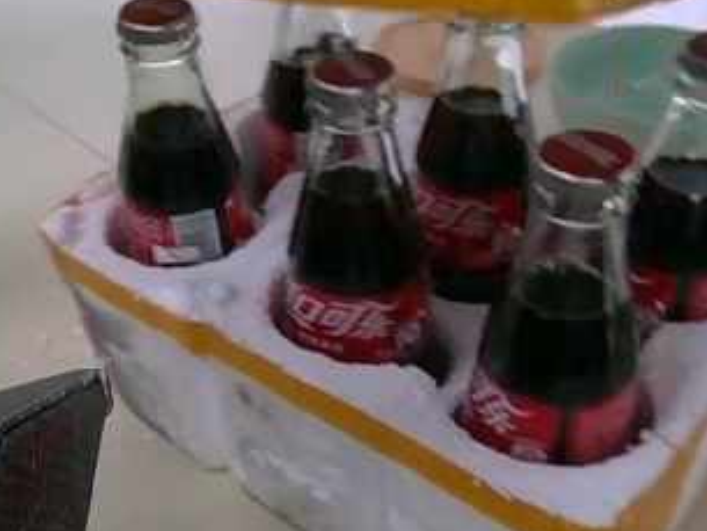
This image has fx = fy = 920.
- Estimate, in the real 3D scene, the distance from the spot at (x=613, y=476) to the spot at (x=156, y=439).
- 215 mm
- Estimate, in the real 3D scene, the distance from the spot at (x=369, y=63) to the spot at (x=355, y=237).
- 54 mm
- Estimate, in the real 3D scene, the distance from the spot at (x=460, y=432) to the spot at (x=318, y=488).
- 70 mm
- What's the camera's distance to the spot at (x=156, y=439)?
- 402 mm
- Find the distance between the spot at (x=369, y=63) and the camera.
- 288 mm
- Give the depth of the spot at (x=253, y=304) relative to the camera.
- 329 mm
- which is nearer, the spot at (x=460, y=432) or the spot at (x=318, y=488)
- the spot at (x=460, y=432)
- Range to the spot at (x=355, y=237)?
- 298 mm
